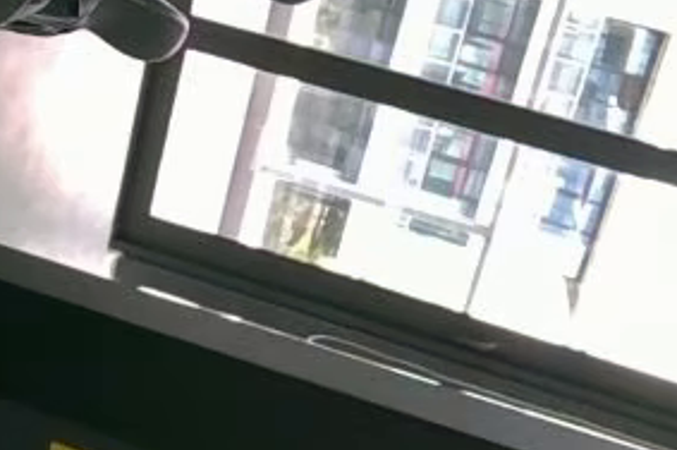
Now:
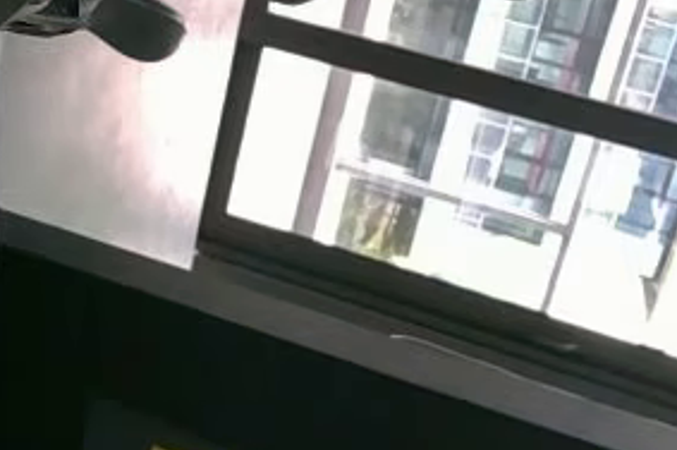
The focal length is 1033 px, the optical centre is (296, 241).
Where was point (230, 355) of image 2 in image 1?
[125, 353]
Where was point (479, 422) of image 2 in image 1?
[358, 414]
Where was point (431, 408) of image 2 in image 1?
[314, 401]
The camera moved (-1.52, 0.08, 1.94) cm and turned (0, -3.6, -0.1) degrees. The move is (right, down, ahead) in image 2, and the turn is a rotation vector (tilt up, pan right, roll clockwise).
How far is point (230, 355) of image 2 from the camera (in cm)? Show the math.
In image 1: (125, 353)
Lens distortion: small
Without the rotation = (125, 353) rotated by (0, 3.6, 0.1) degrees = (191, 352)
Shift in x = 191 - 230 = -39 px
Pixels from centre = 191 - 296 = -105 px
Depth = (focal length * move right - pixels from centre * move ahead) / shift = (1033 * (-1.52) - (-105) * 1.94) / (-39) = (-1570.16 - (-203.7)) / (-39) = -1366.46 / (-39) = 35.0 cm
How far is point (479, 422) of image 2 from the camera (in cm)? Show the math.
In image 1: (358, 414)
Lens distortion: small
Without the rotation = (358, 414) rotated by (0, 3.6, 0.1) degrees = (423, 415)
Shift in x = 423 - 479 = -56 px
Pixels from centre = 423 - 296 = 127 px
Depth = (focal length * move right - pixels from centre * move ahead) / shift = (1033 * (-1.52) - 127 * 1.94) / (-56) = (-1570.16 - 246.38) / (-56) = -1816.54 / (-56) = 32.4 cm
